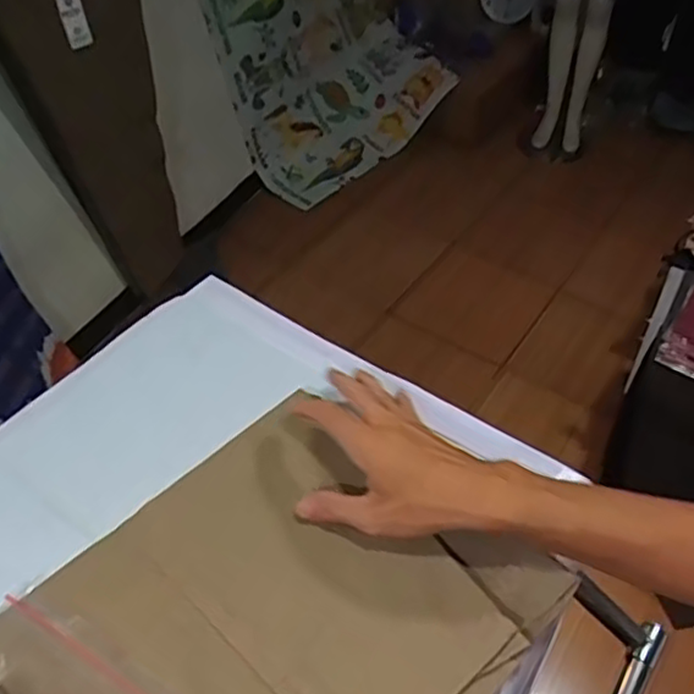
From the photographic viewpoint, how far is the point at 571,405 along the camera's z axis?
1.840m

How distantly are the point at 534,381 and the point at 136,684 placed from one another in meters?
1.541

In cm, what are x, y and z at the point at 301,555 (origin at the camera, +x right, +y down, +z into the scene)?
(-3.2, 15.0, 50.9)

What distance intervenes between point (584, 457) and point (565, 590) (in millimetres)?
1280

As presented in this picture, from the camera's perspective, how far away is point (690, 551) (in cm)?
42.4

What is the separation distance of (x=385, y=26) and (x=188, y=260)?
4.170 ft

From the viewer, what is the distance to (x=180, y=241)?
207.7 centimetres

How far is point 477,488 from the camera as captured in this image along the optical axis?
459 mm

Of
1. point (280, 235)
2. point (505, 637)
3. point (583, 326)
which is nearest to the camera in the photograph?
point (505, 637)

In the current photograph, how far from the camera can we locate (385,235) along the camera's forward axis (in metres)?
2.151

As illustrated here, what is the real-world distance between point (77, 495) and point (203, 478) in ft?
0.338

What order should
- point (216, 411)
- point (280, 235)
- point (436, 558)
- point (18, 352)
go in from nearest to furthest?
1. point (436, 558)
2. point (216, 411)
3. point (18, 352)
4. point (280, 235)

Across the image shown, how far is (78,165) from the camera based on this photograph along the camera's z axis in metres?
1.806

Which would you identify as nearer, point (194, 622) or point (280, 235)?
point (194, 622)

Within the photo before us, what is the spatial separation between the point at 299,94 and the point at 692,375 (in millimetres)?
1690

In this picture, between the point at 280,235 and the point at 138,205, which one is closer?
the point at 138,205

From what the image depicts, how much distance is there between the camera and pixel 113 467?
59.5cm

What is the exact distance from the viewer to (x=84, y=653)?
1.515 feet

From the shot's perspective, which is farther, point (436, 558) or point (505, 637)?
point (436, 558)

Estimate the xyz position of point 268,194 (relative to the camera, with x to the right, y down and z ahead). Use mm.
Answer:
(-261, -515, 2372)

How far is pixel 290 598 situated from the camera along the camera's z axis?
48.9 cm

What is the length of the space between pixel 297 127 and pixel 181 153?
0.549 m

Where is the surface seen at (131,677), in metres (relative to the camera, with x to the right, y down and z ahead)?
(-0.133, 0.207, 0.451)
